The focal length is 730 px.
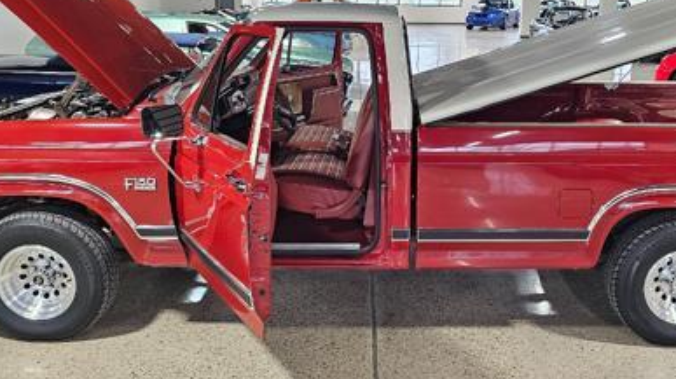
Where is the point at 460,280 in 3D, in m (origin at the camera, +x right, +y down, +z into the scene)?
(0.89, 0.66, 5.23)

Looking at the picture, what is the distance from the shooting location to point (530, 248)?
13.2 ft

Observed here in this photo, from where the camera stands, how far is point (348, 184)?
4226 mm

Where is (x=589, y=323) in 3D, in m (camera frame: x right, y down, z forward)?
(1.57, 0.84, 4.45)

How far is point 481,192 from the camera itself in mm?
3943

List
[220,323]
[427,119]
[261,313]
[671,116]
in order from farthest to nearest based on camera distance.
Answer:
1. [671,116]
2. [220,323]
3. [427,119]
4. [261,313]

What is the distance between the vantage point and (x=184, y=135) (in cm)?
395

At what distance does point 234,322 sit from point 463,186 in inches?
68.0

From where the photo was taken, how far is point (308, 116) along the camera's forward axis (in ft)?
18.1

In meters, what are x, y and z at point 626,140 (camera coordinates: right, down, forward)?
(1.57, -0.26, 3.81)

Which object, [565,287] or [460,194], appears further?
[565,287]

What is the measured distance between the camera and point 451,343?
429 centimetres

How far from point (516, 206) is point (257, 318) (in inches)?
61.6

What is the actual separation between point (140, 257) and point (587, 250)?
8.34ft

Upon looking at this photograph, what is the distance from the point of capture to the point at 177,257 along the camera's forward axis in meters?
4.29

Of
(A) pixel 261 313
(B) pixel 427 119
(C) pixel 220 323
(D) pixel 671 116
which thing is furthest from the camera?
(D) pixel 671 116

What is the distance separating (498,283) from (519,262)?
43.8 inches

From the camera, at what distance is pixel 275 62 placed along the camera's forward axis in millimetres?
3692

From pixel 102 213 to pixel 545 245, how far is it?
8.18 ft

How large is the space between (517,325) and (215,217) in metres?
2.03

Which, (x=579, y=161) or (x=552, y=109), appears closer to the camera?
(x=579, y=161)

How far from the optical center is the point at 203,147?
3.93m

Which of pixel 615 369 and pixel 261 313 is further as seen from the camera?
pixel 615 369
